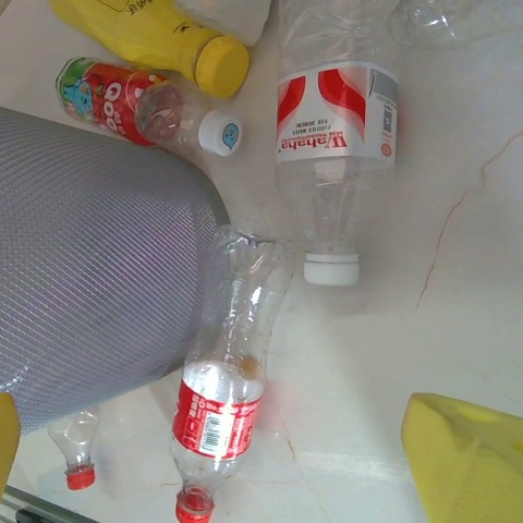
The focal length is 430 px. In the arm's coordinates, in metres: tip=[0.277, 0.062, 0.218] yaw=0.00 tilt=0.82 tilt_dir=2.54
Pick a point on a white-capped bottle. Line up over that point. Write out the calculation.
White-capped bottle: pixel (338, 121)
Spot straight below the gripper: (444, 309)
Error right in the image: about -0.039 m
Error up in the image: about 0.102 m
Image right, in the arm's axes = (cos(yaw), sin(yaw)) = (cos(0.00), sin(0.00)) = (1.000, 0.000)
Image up, in the arm's axes = (-sin(yaw), cos(yaw)) = (0.000, 1.000)
Move = error right * image right + error up * image up = -0.039 * (1.000, 0.000) + 0.102 * (0.000, 1.000) = (-0.039, 0.102) m
Goal = tip + move = (0.277, 0.062) + (-0.039, 0.102) = (0.238, 0.164) m
Distance to move = sqrt((-0.039)^2 + 0.102^2) = 0.109 m
Lined up before moving (within 0.02 m)? 0.109 >= 0.02, so no
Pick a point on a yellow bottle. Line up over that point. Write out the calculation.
Yellow bottle: pixel (165, 33)
Spot straight below the gripper: (444, 309)
Error right in the image: about -0.184 m
Error up in the image: about 0.197 m
Image right, in the arm's axes = (cos(yaw), sin(yaw)) = (cos(0.00), sin(0.00)) = (1.000, 0.000)
Image up, in the arm's axes = (-sin(yaw), cos(yaw)) = (0.000, 1.000)
Move = error right * image right + error up * image up = -0.184 * (1.000, 0.000) + 0.197 * (0.000, 1.000) = (-0.184, 0.197) m
Goal = tip + move = (0.277, 0.062) + (-0.184, 0.197) = (0.093, 0.259) m
Distance to move = sqrt((-0.184)^2 + 0.197^2) = 0.270 m
Lined up before moving (within 0.02 m)? 0.270 >= 0.02, so no
